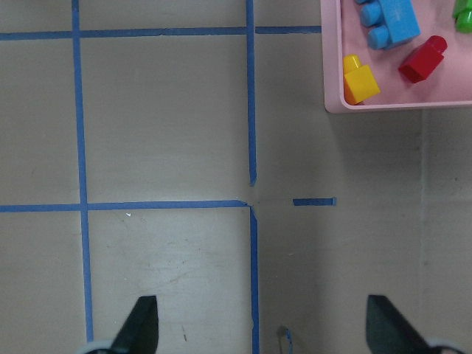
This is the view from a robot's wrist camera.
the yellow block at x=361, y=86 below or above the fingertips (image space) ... Above.
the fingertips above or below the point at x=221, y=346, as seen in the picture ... Above.
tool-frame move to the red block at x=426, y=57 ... Right by 22.7 cm, up by 18.1 cm, forward by 30.2 cm.
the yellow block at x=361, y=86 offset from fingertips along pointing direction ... 27.0 cm.
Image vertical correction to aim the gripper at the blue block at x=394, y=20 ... Up.
